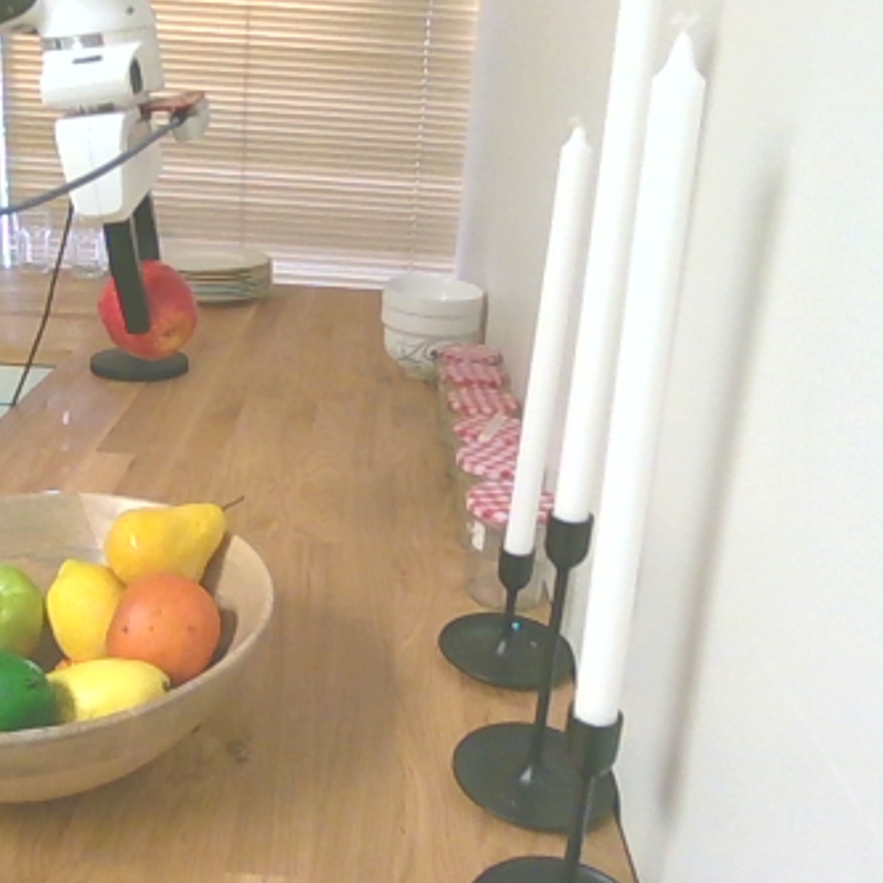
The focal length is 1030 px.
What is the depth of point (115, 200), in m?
0.723
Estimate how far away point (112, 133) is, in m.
0.711
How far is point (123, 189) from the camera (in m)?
0.724
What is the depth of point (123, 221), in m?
0.772
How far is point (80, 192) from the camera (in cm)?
72.2
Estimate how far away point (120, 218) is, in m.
0.771
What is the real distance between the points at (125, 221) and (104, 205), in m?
0.048
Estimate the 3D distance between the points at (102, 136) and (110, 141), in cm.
0.6
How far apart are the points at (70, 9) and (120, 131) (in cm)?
10.2
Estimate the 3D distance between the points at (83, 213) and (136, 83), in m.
0.101
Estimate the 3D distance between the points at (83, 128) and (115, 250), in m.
0.105
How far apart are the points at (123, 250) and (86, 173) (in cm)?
8.3
